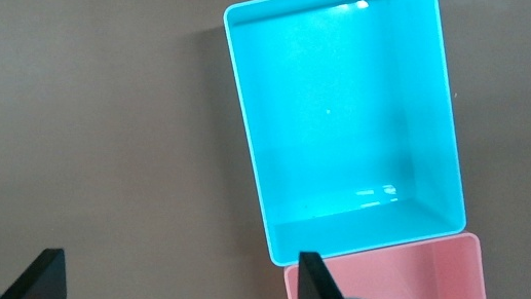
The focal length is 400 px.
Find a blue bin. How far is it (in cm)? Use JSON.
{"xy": [340, 67], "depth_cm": 54.9}
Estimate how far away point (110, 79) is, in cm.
55.2
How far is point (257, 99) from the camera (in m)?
0.555
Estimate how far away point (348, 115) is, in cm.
55.7
